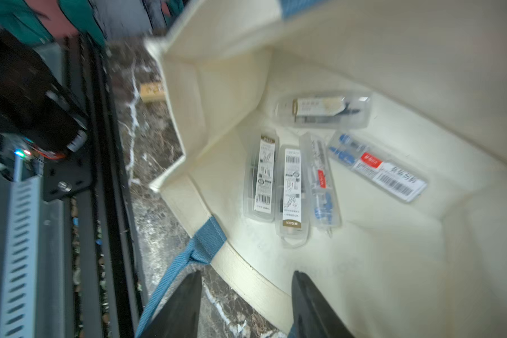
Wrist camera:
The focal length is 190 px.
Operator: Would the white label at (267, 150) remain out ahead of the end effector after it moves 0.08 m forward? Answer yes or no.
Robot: Yes
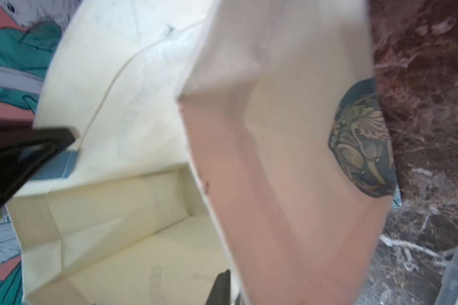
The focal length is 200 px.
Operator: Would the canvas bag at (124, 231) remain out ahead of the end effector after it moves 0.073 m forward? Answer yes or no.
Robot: Yes
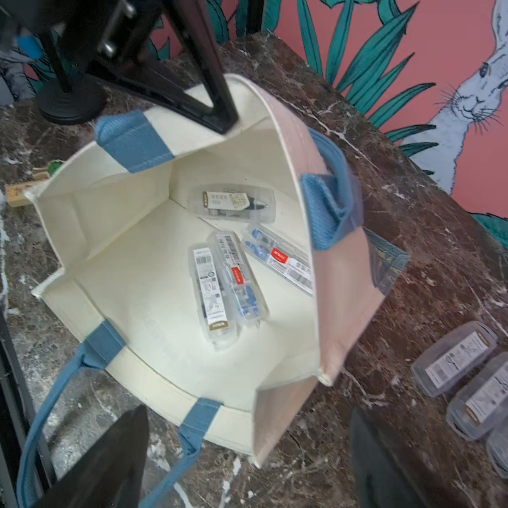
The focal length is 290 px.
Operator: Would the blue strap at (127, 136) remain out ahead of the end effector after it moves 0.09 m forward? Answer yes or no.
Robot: Yes
